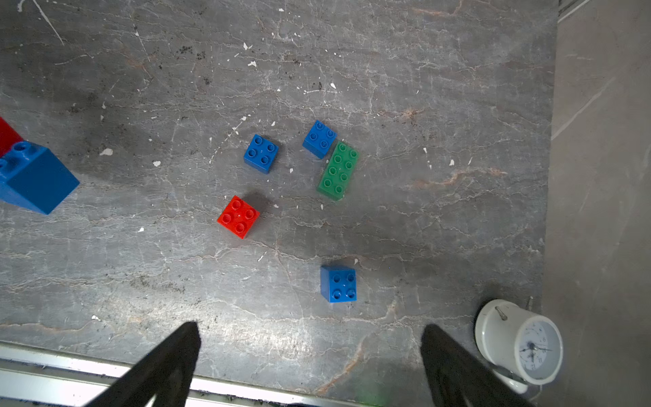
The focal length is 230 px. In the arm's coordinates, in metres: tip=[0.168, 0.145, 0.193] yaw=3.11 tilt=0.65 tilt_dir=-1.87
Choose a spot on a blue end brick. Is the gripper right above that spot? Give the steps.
Blue end brick: pixel (337, 277)
Where the gripper would land: (284, 274)
Offset right in the image: about 0.055 m
Offset up in the image: about 0.001 m
Image right, in the arm's axes = (cos(yaw), sin(yaw)) = (cos(3.11), sin(3.11)) = (-1.000, 0.032)
Image up, in the arm's axes = (-sin(yaw), cos(yaw)) = (-0.032, -1.000)
Move = offset right * image right + offset up * image up = 0.055 * (-1.000, 0.032) + 0.001 * (-0.032, -1.000) = (-0.055, 0.001) m
New position = tip + move = (0.168, 0.145) + (-0.055, 0.001) = (0.113, 0.146) m
Length of the move = sqrt((-0.055)^2 + 0.001^2) = 0.055 m
Lined up (within 0.02 m)? 0.055 >= 0.02, so no
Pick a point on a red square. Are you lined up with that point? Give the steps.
Red square: pixel (238, 216)
Where the gripper would land: (284, 274)
Offset right in the image: about -0.052 m
Offset up in the image: about 0.060 m
Image right, in the arm's axes = (cos(yaw), sin(yaw)) = (cos(3.11), sin(3.11)) = (-1.000, 0.032)
Image up, in the arm's axes = (-sin(yaw), cos(yaw)) = (-0.032, -1.000)
Move = offset right * image right + offset up * image up = -0.052 * (-1.000, 0.032) + 0.060 * (-0.032, -1.000) = (0.050, -0.062) m
New position = tip + move = (0.168, 0.145) + (0.050, -0.062) = (0.218, 0.083) m
Length of the move = sqrt(0.050^2 + (-0.062)^2) = 0.080 m
Lined up (within 0.02 m)? 0.080 >= 0.02, so no
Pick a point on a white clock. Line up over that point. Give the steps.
White clock: pixel (518, 341)
Where the gripper would land: (284, 274)
Offset right in the image: about 0.273 m
Offset up in the image: about -0.069 m
Image right, in the arm's axes = (cos(yaw), sin(yaw)) = (cos(3.11), sin(3.11)) = (-1.000, 0.032)
Image up, in the arm's axes = (-sin(yaw), cos(yaw)) = (-0.032, -1.000)
Move = offset right * image right + offset up * image up = 0.273 * (-1.000, 0.032) + (-0.069) * (-0.032, -1.000) = (-0.271, 0.078) m
New position = tip + move = (0.168, 0.145) + (-0.271, 0.078) = (-0.103, 0.223) m
Length of the move = sqrt((-0.271)^2 + 0.078^2) = 0.282 m
Already lined up (within 0.02 m)? 0.282 >= 0.02, so no
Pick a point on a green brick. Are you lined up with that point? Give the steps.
Green brick: pixel (342, 163)
Where the gripper would land: (284, 274)
Offset right in the image: about 0.068 m
Offset up in the image: about 0.129 m
Image right, in the arm's axes = (cos(yaw), sin(yaw)) = (cos(3.11), sin(3.11)) = (-1.000, 0.032)
Image up, in the arm's axes = (-sin(yaw), cos(yaw)) = (-0.032, -1.000)
Move = offset right * image right + offset up * image up = 0.068 * (-1.000, 0.032) + 0.129 * (-0.032, -1.000) = (-0.072, -0.127) m
New position = tip + move = (0.168, 0.145) + (-0.072, -0.127) = (0.096, 0.018) m
Length of the move = sqrt((-0.072)^2 + (-0.127)^2) = 0.146 m
Lined up (within 0.02 m)? 0.146 >= 0.02, so no
